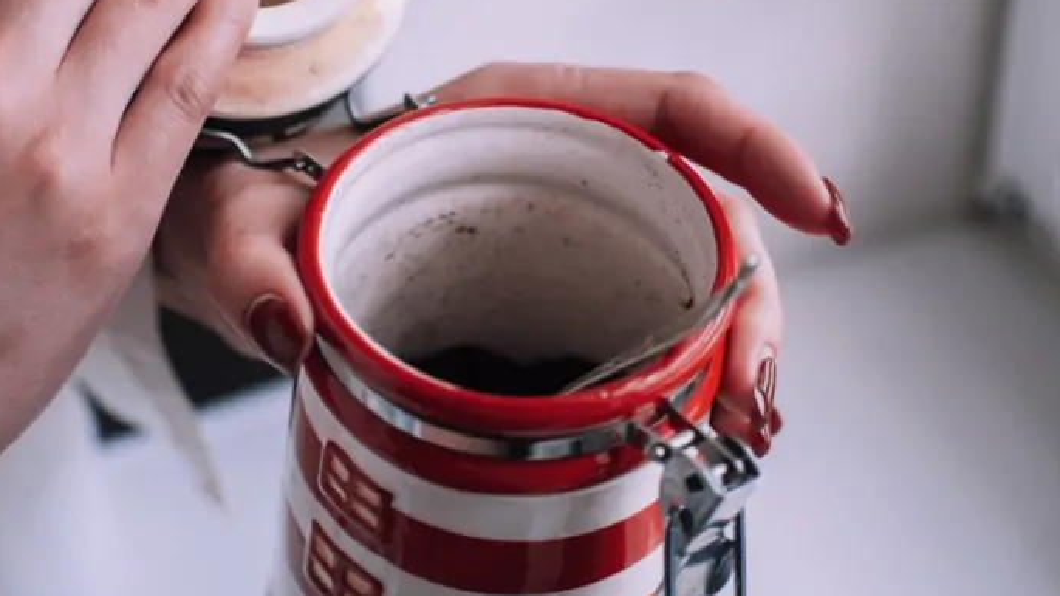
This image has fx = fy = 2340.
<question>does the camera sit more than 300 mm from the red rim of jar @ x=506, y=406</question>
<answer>Yes</answer>
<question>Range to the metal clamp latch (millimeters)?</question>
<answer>514 mm</answer>
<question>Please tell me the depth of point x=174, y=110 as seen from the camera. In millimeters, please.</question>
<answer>572 mm</answer>
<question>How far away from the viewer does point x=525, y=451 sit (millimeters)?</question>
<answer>512 mm</answer>
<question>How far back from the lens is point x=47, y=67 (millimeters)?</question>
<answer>553 mm</answer>
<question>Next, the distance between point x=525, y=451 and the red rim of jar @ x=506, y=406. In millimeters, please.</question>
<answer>14 mm</answer>
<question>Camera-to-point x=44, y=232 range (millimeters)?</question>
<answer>554 mm</answer>
